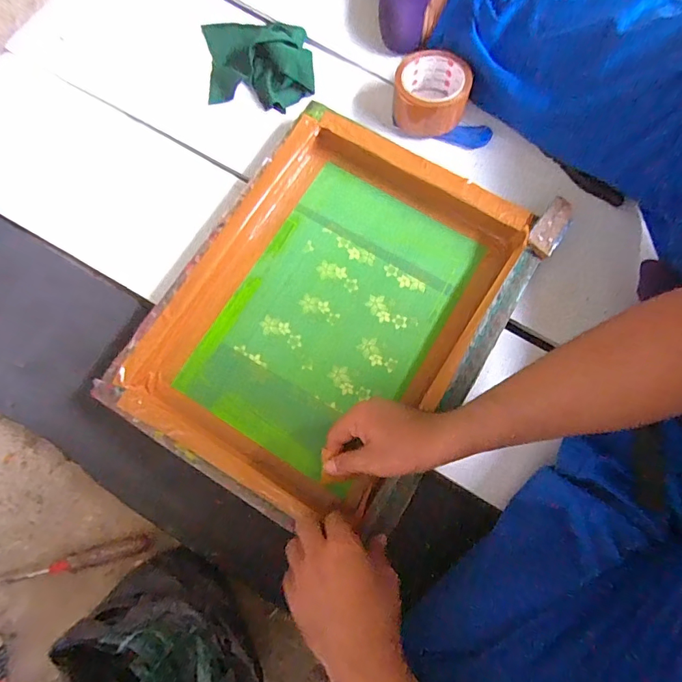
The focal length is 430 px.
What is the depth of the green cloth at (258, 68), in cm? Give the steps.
Edges: (210, 75), (314, 75)
Actual size ≈ 14.4 cm
Apparent size = 314 - 210 = 104 px
Depth = focal length · actual size / apparent size = 430 · 14.4 / 104 = 59.5 cm
